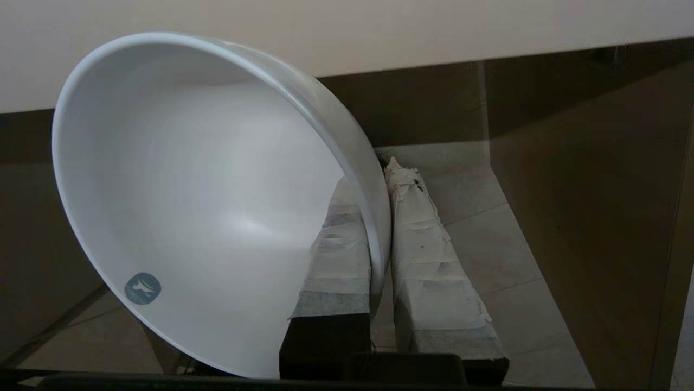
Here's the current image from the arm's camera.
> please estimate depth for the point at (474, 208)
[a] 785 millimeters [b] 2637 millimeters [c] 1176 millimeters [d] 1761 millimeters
c
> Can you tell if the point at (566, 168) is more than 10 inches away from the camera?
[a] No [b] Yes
b
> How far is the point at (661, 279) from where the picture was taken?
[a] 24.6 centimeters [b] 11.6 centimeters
a
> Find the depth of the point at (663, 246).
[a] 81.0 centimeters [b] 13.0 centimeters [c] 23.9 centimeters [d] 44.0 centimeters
c
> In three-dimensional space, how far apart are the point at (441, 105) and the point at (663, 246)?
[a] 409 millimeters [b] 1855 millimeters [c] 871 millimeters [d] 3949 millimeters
c
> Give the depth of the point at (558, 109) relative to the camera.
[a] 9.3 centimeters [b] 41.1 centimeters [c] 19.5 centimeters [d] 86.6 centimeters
b
